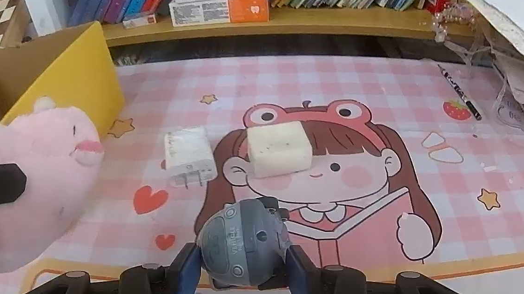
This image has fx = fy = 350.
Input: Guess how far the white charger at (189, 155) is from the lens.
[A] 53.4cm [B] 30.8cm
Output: B
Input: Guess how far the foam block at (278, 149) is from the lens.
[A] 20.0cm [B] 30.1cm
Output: B
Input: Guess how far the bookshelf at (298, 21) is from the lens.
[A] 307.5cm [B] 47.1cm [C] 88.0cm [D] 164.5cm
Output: B
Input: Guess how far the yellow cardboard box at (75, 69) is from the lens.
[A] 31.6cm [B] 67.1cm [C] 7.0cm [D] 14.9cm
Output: A
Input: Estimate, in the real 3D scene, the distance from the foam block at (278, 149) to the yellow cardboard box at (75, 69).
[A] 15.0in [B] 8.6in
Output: B
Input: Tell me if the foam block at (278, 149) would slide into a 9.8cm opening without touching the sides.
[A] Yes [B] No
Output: A
